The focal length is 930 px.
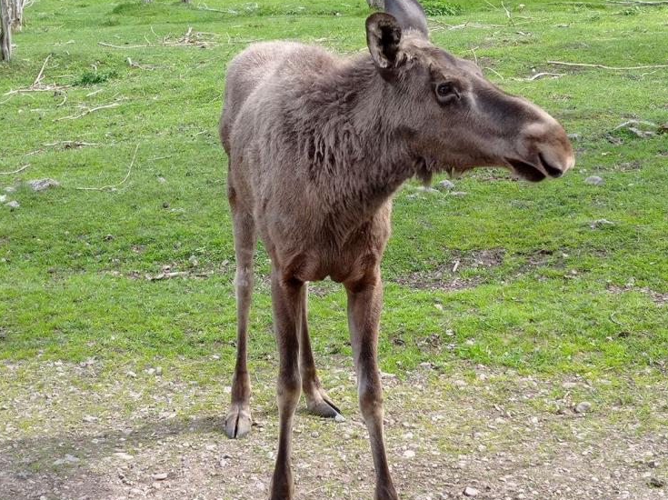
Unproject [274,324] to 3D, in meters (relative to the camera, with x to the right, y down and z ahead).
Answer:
(-0.32, 0.41, 5.12)

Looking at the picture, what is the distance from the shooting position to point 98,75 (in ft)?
50.8

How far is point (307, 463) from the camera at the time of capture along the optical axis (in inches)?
218

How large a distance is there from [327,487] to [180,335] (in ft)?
7.44

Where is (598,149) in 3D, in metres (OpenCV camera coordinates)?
(2.90, -1.10, 10.26)

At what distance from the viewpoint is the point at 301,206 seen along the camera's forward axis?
4.79 meters

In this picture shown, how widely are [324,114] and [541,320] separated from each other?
3.00 meters

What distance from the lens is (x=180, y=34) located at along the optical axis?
1934 cm

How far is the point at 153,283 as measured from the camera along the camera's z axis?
8171mm

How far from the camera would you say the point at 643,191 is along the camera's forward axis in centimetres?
913

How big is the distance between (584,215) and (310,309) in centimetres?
291

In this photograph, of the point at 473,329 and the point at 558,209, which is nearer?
the point at 473,329

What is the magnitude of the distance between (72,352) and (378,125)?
353cm

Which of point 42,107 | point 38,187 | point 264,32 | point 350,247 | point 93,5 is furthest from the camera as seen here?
point 93,5

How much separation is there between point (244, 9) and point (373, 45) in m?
19.3

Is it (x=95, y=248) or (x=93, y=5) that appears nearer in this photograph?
(x=95, y=248)

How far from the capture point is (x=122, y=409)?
6.21 metres

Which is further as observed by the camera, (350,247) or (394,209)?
(394,209)

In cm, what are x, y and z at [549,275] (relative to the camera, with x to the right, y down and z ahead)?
(179, 21, 778)

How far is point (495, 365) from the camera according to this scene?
6538 mm

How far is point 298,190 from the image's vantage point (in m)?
4.80

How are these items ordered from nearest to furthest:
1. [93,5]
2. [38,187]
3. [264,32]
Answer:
[38,187]
[264,32]
[93,5]

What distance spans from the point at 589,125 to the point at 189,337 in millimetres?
6071
